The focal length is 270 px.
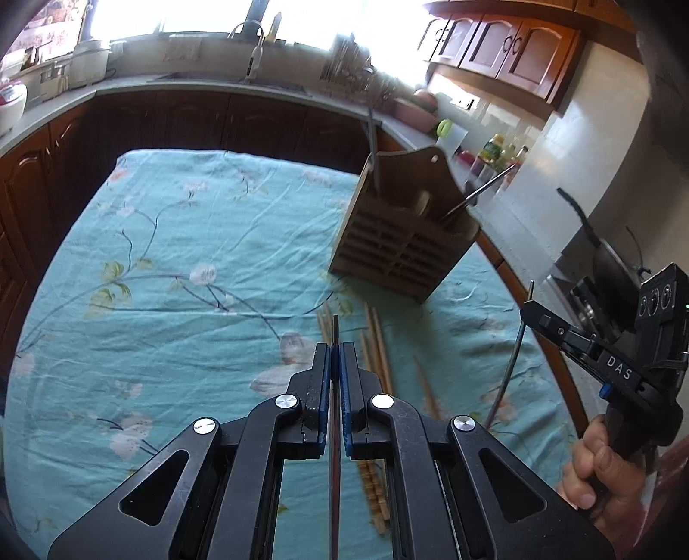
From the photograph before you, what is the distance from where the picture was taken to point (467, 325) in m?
0.353

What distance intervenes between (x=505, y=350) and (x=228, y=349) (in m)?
0.390

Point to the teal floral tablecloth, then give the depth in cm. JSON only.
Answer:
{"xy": [181, 241], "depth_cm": 28.4}

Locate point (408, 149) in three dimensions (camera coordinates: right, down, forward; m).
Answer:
(0.295, -0.509, 0.896)

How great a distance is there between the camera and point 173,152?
0.411 m

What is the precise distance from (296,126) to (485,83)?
3.261 feet

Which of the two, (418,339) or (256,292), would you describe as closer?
(256,292)

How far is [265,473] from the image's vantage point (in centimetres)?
5.2

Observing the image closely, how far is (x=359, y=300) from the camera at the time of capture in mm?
317

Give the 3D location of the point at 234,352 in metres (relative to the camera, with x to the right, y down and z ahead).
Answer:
(-0.087, 0.062, 0.223)

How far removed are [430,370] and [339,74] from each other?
153.4 centimetres

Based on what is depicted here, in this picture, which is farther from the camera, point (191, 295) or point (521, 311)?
point (191, 295)

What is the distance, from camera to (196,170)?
0.396 meters

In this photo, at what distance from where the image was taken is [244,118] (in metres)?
0.965

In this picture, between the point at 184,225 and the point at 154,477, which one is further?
the point at 184,225

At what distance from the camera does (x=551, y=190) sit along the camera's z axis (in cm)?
62.3

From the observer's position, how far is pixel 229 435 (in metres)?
0.068

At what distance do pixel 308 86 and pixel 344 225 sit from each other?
148.3cm
